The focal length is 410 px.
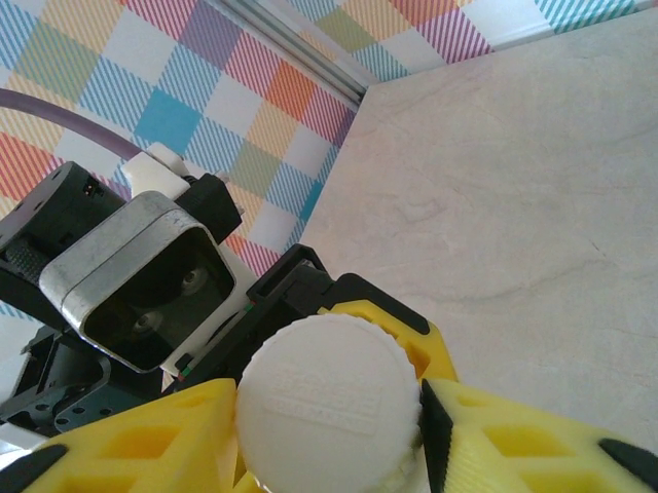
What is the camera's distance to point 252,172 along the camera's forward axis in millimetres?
793

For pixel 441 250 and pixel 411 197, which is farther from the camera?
pixel 411 197

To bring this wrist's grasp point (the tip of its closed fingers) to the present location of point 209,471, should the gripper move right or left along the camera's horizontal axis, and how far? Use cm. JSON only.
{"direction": "left", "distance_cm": 2.2}

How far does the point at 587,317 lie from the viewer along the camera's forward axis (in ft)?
1.12

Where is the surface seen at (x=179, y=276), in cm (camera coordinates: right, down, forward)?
(-4.2, 0.8, 11.6)

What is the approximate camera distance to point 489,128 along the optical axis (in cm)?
51.0

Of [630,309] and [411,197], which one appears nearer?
[630,309]

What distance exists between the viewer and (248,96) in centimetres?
76.4

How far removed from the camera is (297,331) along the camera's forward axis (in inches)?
3.70

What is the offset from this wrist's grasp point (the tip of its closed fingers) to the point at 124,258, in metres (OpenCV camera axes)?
(-0.053, -0.032, 0.012)

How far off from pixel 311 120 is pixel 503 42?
1.312ft

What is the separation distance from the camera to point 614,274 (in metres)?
0.34

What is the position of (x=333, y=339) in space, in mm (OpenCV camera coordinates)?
(2, 21, 91)

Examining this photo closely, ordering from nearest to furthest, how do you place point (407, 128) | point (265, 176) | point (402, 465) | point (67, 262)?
point (402, 465)
point (67, 262)
point (407, 128)
point (265, 176)

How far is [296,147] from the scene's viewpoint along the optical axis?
833 mm

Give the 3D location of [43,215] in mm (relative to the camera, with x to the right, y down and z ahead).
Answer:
(-116, -14, 165)

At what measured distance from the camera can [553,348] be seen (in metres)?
0.35

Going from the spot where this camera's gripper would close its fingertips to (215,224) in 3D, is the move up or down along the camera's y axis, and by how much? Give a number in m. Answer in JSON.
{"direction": "up", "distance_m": 0.043}

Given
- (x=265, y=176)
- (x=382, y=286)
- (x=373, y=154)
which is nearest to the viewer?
(x=382, y=286)

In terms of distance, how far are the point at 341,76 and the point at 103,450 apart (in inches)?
33.56

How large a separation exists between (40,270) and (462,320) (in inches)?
15.19

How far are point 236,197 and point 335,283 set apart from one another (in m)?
0.66

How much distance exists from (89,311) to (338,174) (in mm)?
691

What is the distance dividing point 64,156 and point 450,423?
72.9 centimetres

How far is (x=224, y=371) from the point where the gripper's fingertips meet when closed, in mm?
69

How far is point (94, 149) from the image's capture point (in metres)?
0.65

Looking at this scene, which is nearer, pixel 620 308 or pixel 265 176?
pixel 620 308
